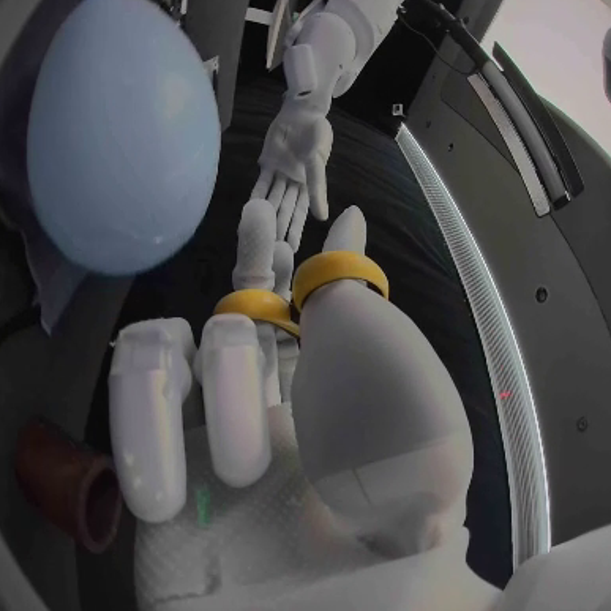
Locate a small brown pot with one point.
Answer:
(70, 479)

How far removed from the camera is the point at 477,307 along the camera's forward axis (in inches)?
46.57

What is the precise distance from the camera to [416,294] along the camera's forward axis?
1153mm

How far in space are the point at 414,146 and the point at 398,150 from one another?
0.254 m

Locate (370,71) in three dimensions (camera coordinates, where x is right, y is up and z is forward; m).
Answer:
(0.707, 2.136, 1.775)

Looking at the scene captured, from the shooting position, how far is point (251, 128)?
4.033ft

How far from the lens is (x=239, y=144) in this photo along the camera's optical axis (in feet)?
3.646

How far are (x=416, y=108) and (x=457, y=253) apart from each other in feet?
5.431

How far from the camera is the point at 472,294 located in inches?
48.59

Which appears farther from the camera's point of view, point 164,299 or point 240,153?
point 240,153

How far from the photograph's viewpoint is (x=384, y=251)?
1.205 m

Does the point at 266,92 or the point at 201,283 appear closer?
the point at 201,283

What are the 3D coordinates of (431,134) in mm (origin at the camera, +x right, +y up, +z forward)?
(1306, 1435, 1696)

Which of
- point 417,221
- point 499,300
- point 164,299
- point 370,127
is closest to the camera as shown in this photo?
point 164,299

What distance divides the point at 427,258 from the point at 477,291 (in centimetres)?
42.3

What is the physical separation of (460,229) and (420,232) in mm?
348

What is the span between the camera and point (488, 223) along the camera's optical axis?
1.116 m

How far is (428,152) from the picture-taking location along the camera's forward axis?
5.773 ft
